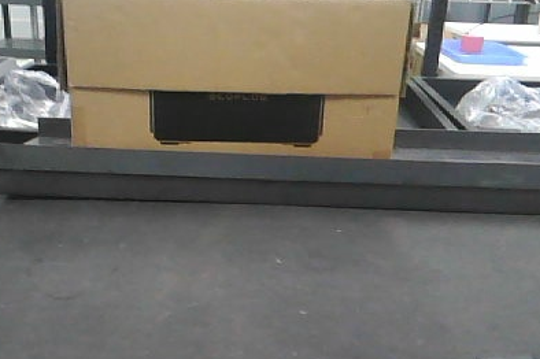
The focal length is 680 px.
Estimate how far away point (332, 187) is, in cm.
97.2
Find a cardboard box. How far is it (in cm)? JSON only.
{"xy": [240, 65], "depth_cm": 92.6}
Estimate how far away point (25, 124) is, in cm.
146.6
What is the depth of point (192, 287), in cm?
76.8
